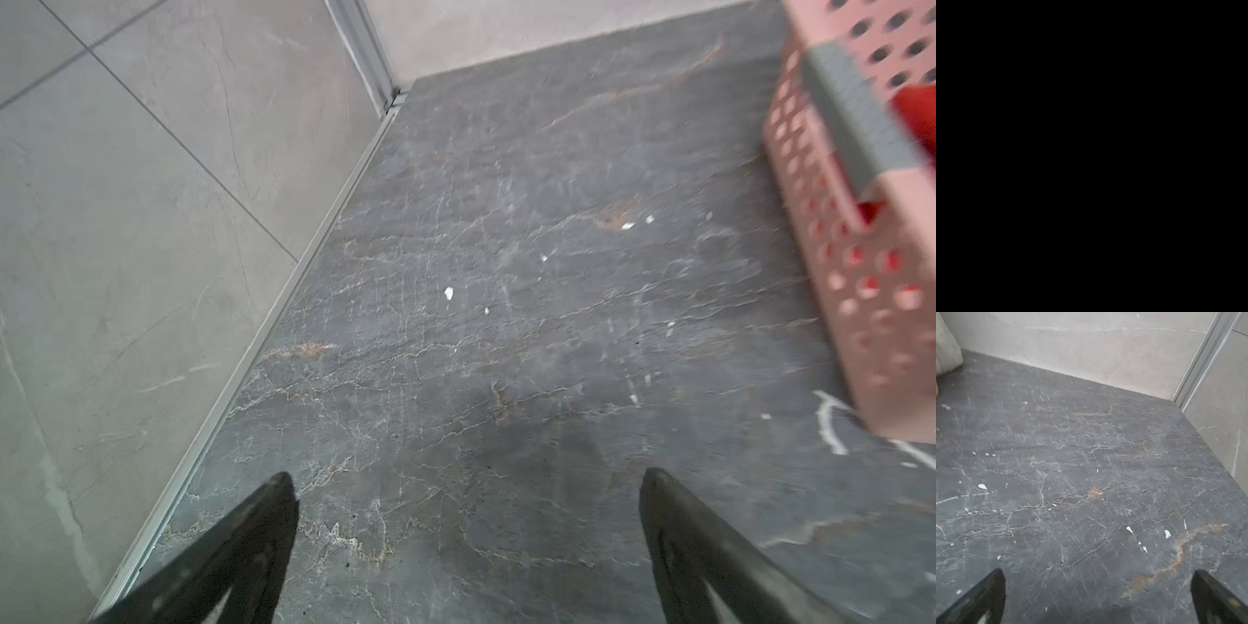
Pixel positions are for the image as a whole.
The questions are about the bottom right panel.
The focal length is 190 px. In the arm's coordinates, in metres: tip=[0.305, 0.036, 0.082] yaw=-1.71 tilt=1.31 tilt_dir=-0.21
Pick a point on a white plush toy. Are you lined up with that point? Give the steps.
White plush toy: at (940, 343)
Going straight down, the gripper lands at: (1076, 617)
Offset right in the image: about -0.235 m
Offset up in the image: about 0.273 m
Image right, in the arm's axes = (cos(yaw), sin(yaw)) = (cos(-1.71), sin(-1.71)) = (-0.139, -0.990)
Image up, in the arm's axes = (-sin(yaw), cos(yaw)) = (0.990, -0.139)
Move = offset right * image right + offset up * image up = -0.235 * (-0.139, -0.990) + 0.273 * (0.990, -0.139) = (0.303, 0.195) m
Target = tip + move = (0.305, 0.036) + (0.303, 0.195) = (0.608, 0.231) m
Length of the move = sqrt(0.303^2 + 0.195^2) = 0.360 m
Lined up (within 0.02 m)? 0.360 >= 0.02, so no
